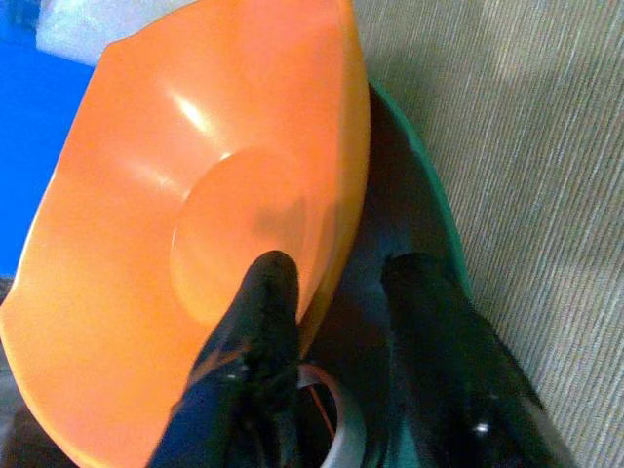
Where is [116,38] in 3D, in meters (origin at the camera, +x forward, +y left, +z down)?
(0.234, 0.117, -0.115)

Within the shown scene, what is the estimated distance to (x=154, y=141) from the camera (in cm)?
20.7

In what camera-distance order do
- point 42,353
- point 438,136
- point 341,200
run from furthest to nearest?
1. point 42,353
2. point 438,136
3. point 341,200

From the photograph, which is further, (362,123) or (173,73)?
(173,73)

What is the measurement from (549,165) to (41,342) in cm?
22.5

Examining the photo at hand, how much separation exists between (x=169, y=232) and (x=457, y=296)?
174 millimetres

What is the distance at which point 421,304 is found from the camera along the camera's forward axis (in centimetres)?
7.7

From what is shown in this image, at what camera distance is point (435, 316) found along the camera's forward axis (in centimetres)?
7.3

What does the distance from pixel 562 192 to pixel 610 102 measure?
2.5 cm

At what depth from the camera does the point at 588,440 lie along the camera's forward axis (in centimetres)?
9.8

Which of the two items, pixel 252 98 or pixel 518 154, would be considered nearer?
pixel 518 154

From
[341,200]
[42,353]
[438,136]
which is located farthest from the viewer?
[42,353]

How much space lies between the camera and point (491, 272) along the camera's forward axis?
0.388 feet

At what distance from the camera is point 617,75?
0.101 meters

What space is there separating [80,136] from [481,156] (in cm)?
19.4

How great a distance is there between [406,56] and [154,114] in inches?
5.05

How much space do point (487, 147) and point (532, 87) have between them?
0.021 meters

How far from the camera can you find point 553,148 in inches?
4.35

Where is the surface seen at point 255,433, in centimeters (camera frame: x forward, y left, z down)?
(6.0, 0.9, 3.1)

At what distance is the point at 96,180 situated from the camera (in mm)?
211

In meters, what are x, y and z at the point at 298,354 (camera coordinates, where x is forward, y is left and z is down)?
(0.072, 0.002, 0.023)

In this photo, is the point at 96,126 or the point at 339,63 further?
the point at 96,126

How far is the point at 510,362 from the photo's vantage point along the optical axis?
6.5cm
